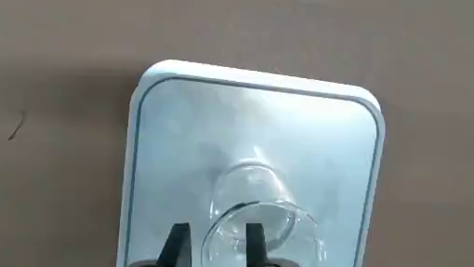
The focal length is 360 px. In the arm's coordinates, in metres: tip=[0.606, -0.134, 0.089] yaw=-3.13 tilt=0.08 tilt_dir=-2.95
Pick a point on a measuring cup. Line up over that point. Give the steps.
Measuring cup: pixel (228, 253)
Going straight down, the gripper lands at: (218, 201)
Offset right in the picture ≈ 0.005 m
Offset up in the picture ≈ -0.027 m
Picture right, in the arm's axes = (cos(yaw), sin(yaw)) = (cos(-3.13), sin(-3.13)) = (-1.000, -0.012)
Picture up, in the arm's axes = (-sin(yaw), cos(yaw)) = (0.012, -1.000)
Move = offset right × picture right + offset up × picture up = 0.005 × (-1.000, -0.012) + (-0.027) × (0.012, -1.000) = (-0.005, 0.027) m
New position = tip + move = (0.606, -0.134) + (-0.005, 0.027) = (0.601, -0.107) m
Distance to move = √((-0.005)² + 0.027²) = 0.027 m
Lined up to begin with (within 0.02 m)? 0.027 ≥ 0.02, so no
